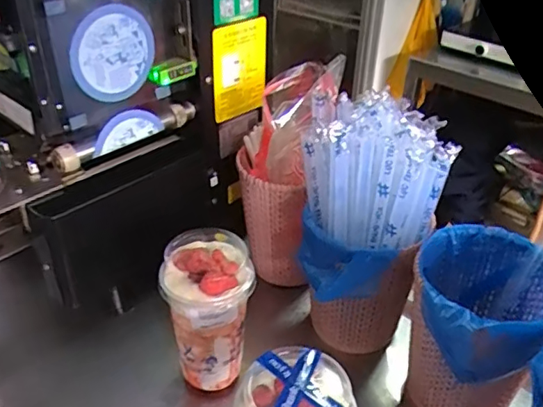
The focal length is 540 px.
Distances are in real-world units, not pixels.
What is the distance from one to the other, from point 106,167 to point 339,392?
0.394m

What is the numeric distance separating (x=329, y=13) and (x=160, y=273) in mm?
1771

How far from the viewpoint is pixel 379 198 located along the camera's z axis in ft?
1.785

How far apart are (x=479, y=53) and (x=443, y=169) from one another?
3.974 ft

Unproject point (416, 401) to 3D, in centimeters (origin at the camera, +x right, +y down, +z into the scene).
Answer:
(15.7, 21.3, 58.7)

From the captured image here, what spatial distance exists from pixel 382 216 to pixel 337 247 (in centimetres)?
5.6

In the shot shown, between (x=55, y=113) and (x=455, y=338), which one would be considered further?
(x=55, y=113)

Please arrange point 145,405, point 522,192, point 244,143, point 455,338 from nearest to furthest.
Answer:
point 455,338 → point 145,405 → point 244,143 → point 522,192

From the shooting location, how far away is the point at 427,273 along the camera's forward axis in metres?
0.587

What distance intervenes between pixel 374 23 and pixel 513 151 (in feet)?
1.923

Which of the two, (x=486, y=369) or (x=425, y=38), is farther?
(x=425, y=38)

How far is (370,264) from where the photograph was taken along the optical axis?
545 mm

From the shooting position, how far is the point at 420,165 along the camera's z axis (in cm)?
51.0

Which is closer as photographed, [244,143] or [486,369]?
[486,369]

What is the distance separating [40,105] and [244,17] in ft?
0.867

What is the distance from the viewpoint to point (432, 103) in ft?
6.282

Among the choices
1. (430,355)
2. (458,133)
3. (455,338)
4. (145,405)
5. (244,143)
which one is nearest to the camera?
(455,338)

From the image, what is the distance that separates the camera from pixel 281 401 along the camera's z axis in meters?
0.389

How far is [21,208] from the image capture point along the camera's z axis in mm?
573

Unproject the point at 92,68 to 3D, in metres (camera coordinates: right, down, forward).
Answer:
(-0.181, -0.136, 0.548)

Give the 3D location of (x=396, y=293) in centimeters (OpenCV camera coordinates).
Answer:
(14.0, 10.1, 60.8)

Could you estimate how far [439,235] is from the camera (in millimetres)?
569

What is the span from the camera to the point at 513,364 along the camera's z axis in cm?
48.5
